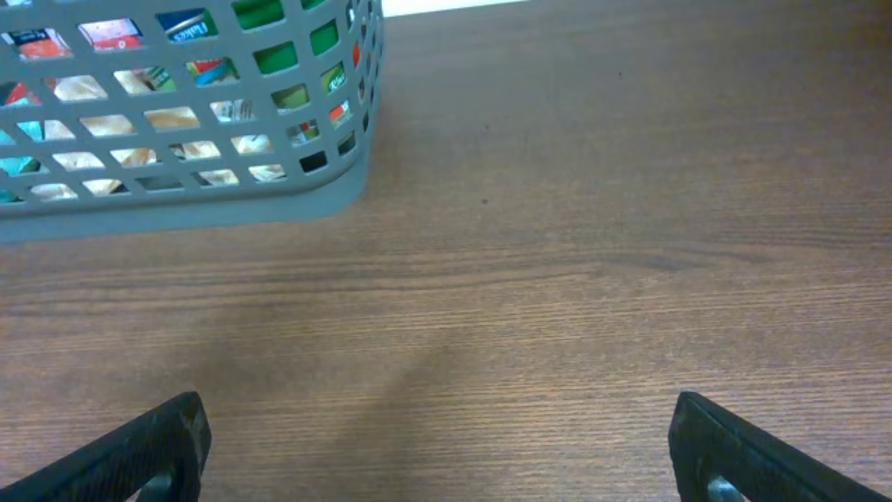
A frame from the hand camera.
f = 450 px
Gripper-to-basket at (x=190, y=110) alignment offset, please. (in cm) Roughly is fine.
14 cm left, then 4 cm up
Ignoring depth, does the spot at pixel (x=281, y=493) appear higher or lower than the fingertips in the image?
lower
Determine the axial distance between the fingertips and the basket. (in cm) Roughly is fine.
19 cm
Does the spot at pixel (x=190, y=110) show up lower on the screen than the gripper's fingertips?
no
